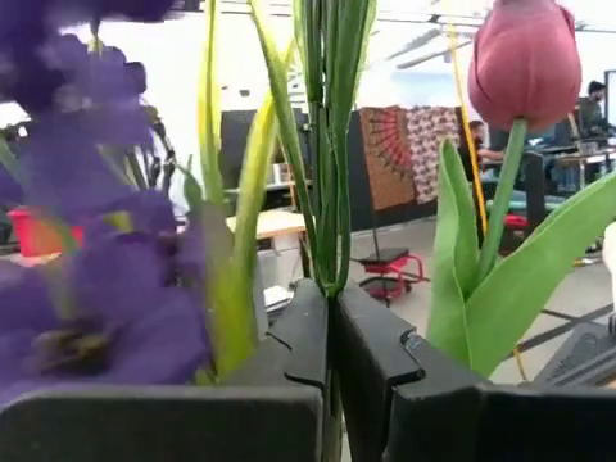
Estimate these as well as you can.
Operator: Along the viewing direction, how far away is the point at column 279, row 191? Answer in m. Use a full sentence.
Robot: From the viewpoint of this photo, the point at column 279, row 191 is 2.723 m away.
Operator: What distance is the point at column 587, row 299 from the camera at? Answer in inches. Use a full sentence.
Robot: The estimated depth of the point at column 587, row 299 from the camera is 111.3 in.
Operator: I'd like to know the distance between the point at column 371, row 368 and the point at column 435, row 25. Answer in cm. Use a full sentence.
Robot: The vector from the point at column 371, row 368 to the point at column 435, row 25 has a length of 516.4 cm.
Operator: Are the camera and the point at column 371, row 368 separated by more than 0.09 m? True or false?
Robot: false
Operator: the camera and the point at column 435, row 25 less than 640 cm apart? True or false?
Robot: true
